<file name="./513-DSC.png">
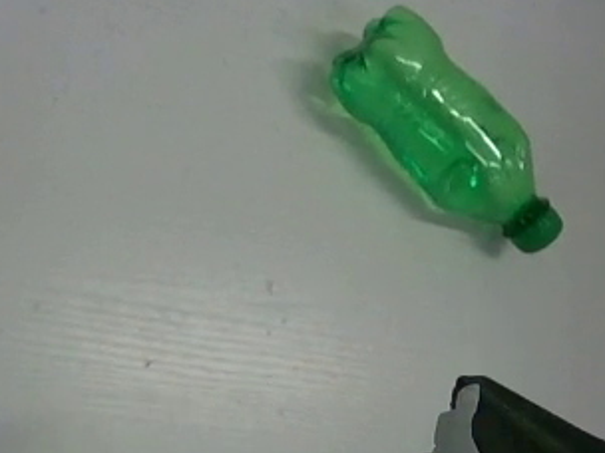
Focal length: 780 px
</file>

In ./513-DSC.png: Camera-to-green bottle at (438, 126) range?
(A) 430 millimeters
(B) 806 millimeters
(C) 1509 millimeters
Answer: A
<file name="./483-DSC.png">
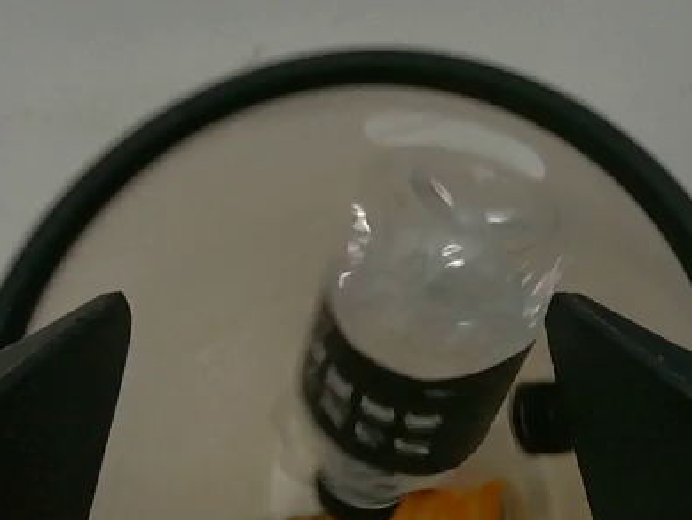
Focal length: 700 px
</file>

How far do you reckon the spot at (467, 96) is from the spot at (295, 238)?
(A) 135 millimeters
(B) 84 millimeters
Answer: B
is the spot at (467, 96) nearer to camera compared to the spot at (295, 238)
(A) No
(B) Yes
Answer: B
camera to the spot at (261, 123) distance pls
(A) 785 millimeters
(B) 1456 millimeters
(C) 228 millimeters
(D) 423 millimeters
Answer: C
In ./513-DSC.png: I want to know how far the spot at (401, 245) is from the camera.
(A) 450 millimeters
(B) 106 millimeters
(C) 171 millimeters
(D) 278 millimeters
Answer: A
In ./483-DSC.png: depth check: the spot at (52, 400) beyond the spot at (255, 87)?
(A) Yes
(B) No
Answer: B
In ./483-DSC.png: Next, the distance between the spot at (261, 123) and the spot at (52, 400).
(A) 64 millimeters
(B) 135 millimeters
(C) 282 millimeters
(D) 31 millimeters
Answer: B
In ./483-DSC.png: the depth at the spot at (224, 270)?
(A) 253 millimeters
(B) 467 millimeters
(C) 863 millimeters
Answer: A
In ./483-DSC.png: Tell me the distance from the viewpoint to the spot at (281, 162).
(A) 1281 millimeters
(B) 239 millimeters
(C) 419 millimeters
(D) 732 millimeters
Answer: B
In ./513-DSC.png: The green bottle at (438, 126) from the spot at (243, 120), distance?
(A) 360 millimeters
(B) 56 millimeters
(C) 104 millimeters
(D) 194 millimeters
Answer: C
